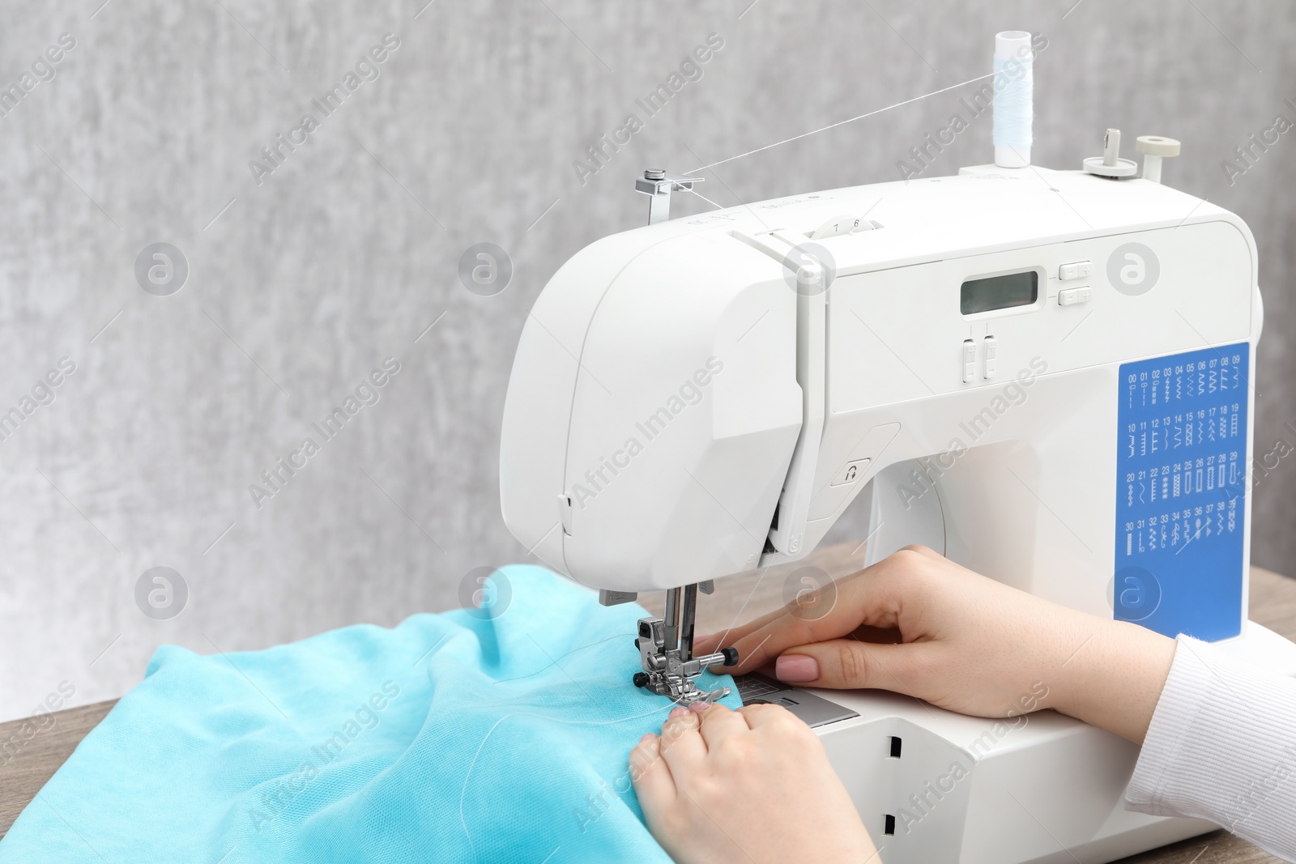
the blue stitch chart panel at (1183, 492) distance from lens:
78.0 cm
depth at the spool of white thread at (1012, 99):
78.7 cm
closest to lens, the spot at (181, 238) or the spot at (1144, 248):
the spot at (1144, 248)
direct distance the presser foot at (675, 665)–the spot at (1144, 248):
22.8 cm
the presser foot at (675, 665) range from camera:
72.8 cm
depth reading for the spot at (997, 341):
72.2 cm
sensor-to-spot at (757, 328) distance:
67.8 cm
